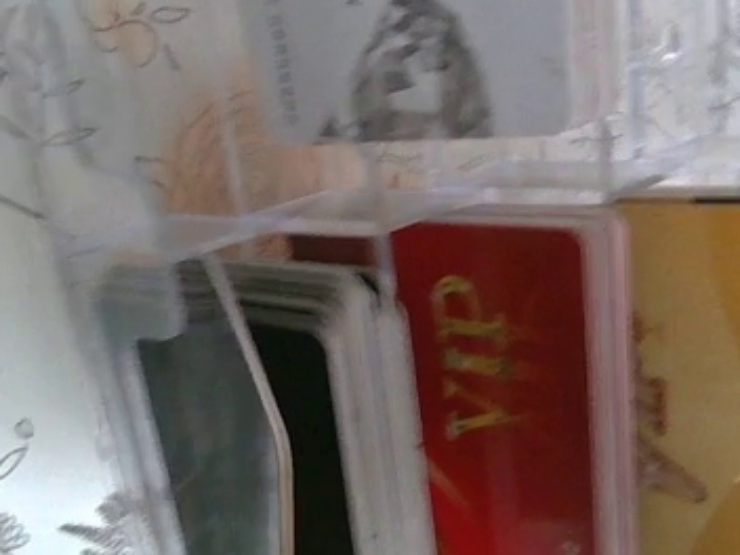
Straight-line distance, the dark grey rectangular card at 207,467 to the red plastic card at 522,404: 5.8 centimeters.
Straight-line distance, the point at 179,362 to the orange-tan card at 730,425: 9.2 centimeters.
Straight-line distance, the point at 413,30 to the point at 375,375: 5.1 centimeters.
